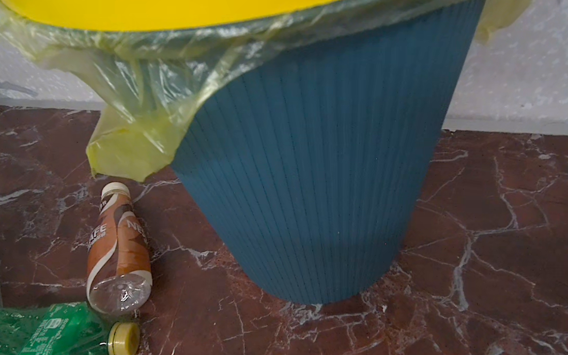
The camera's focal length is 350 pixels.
What's the camera depth reading for pixel (410,336), in cm?
30.8
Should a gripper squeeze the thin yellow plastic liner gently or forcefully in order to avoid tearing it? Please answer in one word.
Gently
Pixel (166,277) closer than the bin seen at (319,182)? Yes or no?
No.
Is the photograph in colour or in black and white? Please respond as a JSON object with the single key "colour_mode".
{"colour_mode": "colour"}
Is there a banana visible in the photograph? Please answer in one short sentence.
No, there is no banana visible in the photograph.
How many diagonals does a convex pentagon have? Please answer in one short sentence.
A convex pentagon has five diagonals.
How far does the camera sit from pixel (197,303), in cm?
36.0
